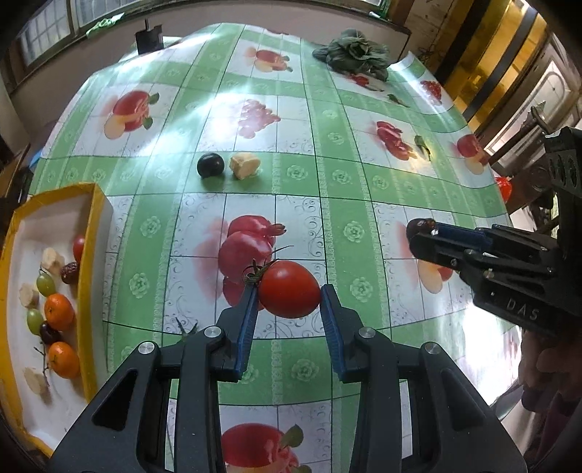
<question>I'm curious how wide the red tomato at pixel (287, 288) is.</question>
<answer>3.2 centimetres.</answer>
